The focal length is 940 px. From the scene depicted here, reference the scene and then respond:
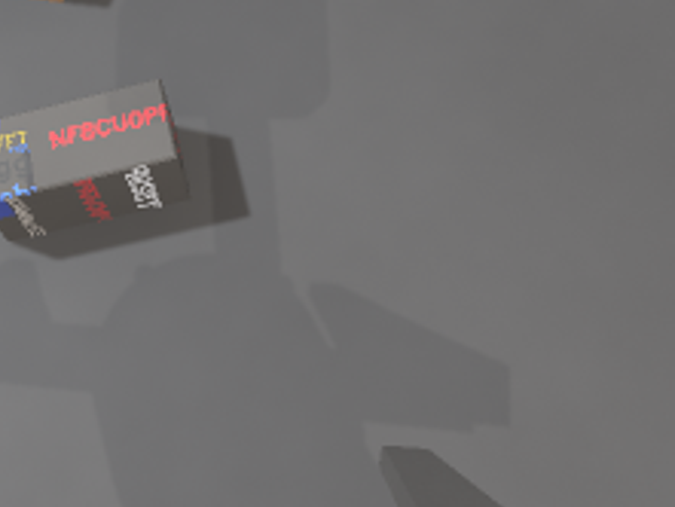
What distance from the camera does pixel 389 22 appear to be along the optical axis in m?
0.329

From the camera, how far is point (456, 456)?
28.0cm

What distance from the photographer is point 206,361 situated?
287mm

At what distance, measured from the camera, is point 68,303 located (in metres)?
0.292
